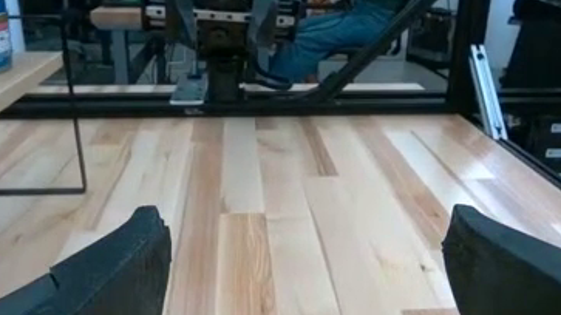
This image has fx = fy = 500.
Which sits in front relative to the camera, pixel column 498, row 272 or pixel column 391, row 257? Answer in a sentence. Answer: It's pixel column 498, row 272.
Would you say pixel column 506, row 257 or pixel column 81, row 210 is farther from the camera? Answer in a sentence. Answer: I'd go with pixel column 81, row 210.
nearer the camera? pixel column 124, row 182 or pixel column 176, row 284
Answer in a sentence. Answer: Pretty sure it's pixel column 176, row 284.
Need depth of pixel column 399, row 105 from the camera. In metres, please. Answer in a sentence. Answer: Its depth is about 0.632 meters.
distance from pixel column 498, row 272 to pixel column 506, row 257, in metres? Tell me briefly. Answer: Around 0.004 meters.
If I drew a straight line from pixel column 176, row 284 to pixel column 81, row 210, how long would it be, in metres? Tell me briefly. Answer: Best guess: 0.126 meters.
